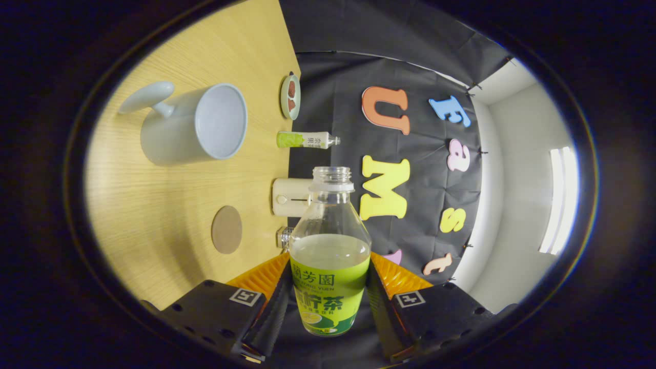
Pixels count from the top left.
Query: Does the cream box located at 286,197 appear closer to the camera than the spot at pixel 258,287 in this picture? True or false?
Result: false
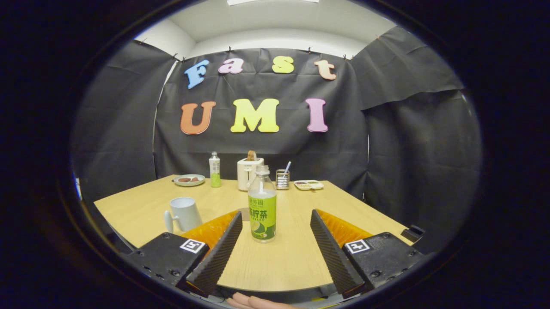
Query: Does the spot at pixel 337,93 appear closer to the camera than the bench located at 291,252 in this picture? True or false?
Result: false
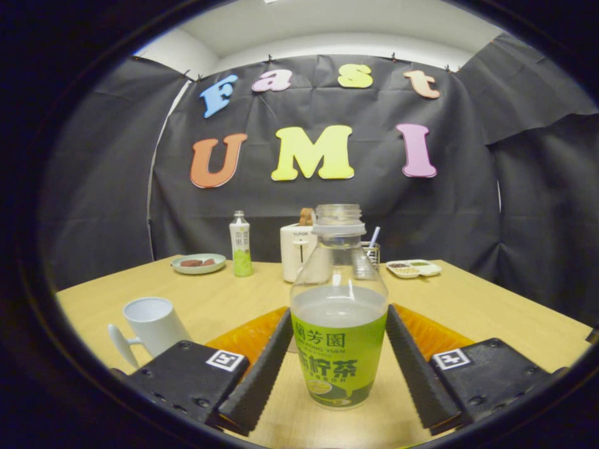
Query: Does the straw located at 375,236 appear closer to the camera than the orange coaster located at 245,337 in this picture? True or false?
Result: false
